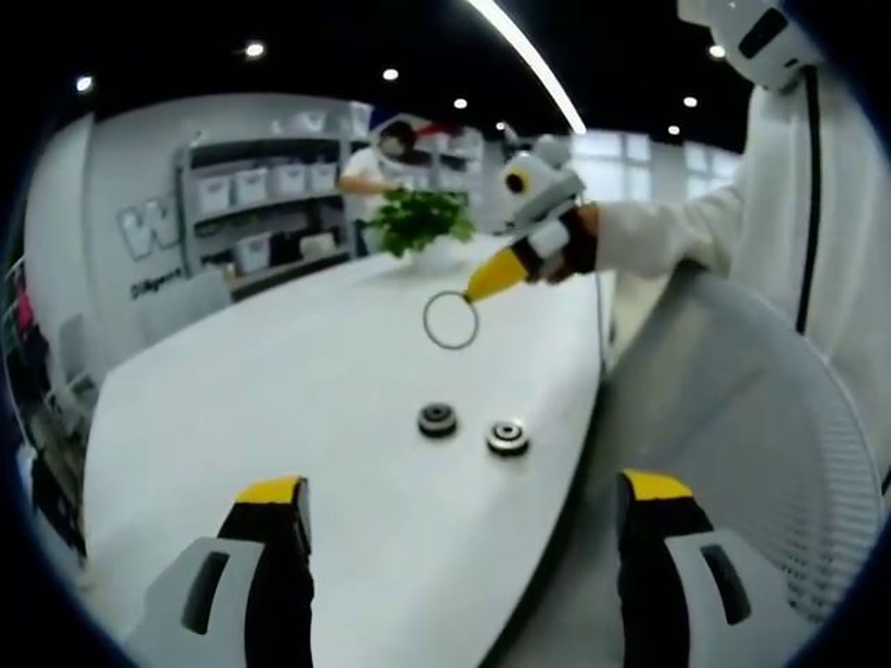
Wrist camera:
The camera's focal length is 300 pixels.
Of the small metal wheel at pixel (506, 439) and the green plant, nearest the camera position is the small metal wheel.
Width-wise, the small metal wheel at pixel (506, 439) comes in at 4 cm.
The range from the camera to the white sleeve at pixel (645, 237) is 25 cm.
